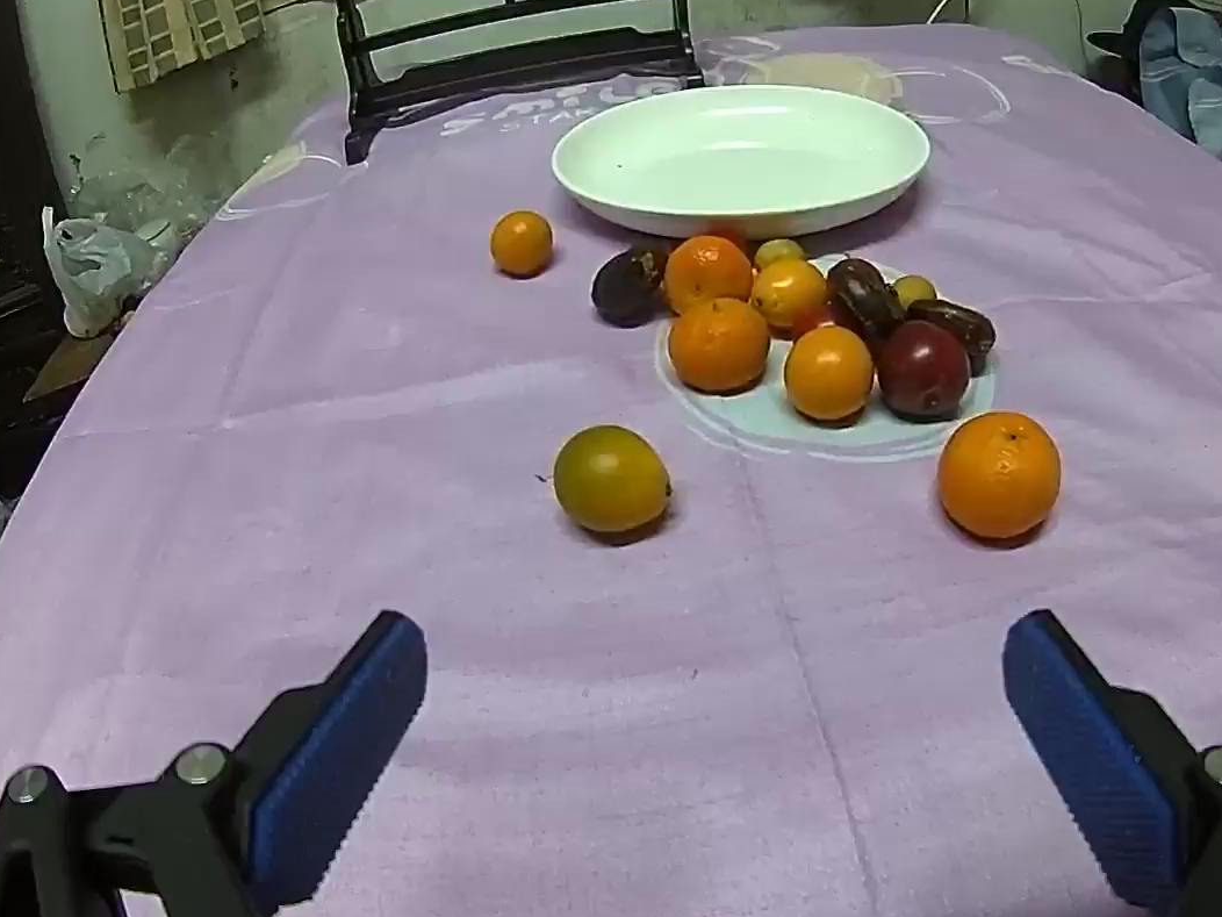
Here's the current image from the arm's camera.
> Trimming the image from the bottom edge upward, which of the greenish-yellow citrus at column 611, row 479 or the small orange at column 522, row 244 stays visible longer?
The small orange.
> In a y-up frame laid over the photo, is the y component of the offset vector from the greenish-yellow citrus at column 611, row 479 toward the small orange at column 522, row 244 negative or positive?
Positive.
